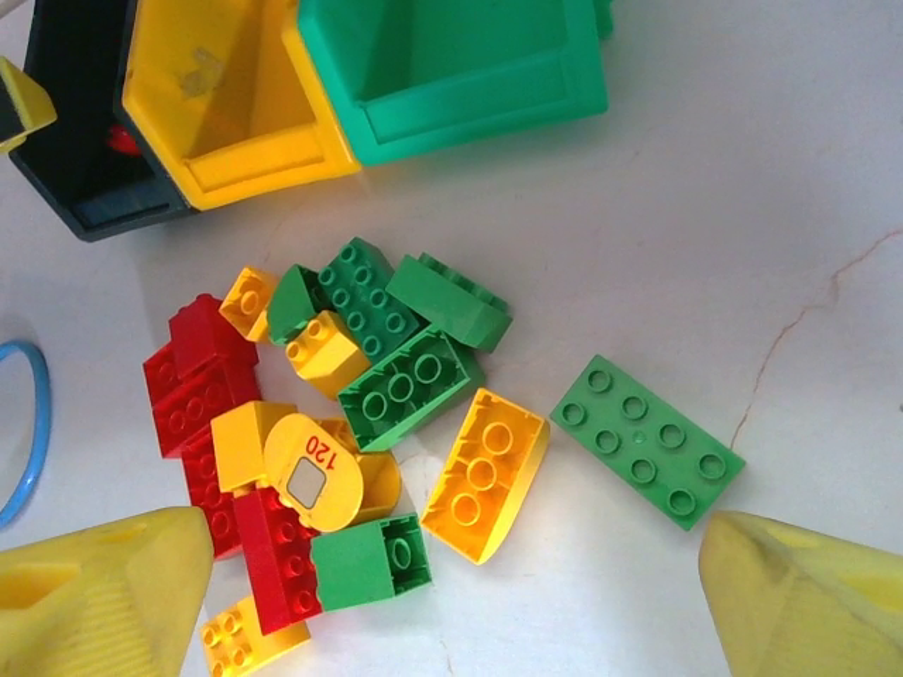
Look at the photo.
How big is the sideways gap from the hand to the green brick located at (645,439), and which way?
2.7 in right
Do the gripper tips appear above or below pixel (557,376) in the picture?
below
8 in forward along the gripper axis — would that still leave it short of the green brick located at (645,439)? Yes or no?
no
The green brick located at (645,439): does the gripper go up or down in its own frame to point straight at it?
down
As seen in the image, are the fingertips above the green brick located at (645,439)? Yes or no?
no
